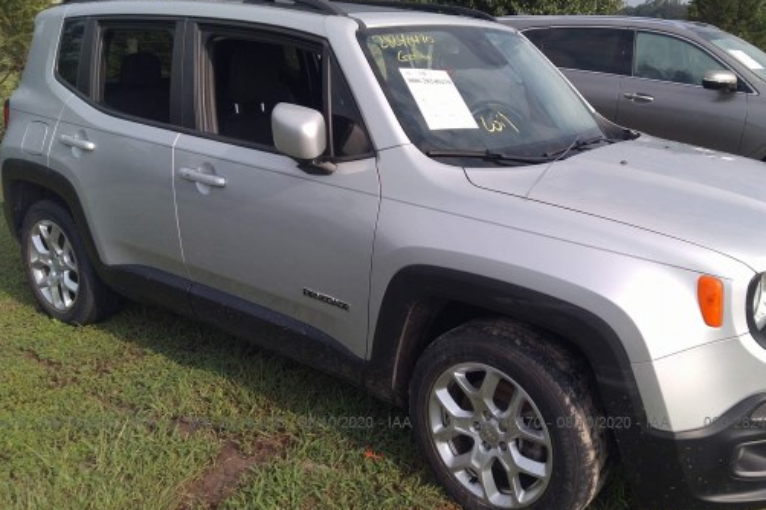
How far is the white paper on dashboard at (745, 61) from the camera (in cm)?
646.9
